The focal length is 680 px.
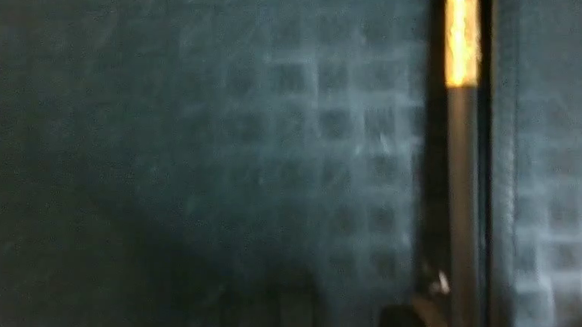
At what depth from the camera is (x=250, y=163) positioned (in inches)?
6.28

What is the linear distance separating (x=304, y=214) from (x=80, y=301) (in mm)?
55

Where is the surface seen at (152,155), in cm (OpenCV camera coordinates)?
(-3.2, -0.2, 15.8)

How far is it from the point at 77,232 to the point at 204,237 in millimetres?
29

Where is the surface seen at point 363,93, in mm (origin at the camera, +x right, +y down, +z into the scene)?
(17, -16, 160)

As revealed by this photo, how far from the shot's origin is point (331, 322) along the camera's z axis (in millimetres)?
159

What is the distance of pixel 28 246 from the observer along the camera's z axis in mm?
155

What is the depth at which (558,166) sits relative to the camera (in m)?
0.16

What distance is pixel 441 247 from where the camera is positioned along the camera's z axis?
6.29 inches

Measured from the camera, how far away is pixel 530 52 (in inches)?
6.41

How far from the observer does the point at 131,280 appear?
0.16 meters

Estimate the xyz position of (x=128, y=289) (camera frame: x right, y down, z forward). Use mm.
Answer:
(-38, 29, 156)

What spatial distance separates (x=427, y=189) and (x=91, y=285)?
0.08 m

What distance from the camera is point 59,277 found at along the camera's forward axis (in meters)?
0.15

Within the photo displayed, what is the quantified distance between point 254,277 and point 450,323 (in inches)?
1.80

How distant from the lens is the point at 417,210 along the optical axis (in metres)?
0.16

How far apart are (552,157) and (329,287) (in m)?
0.06
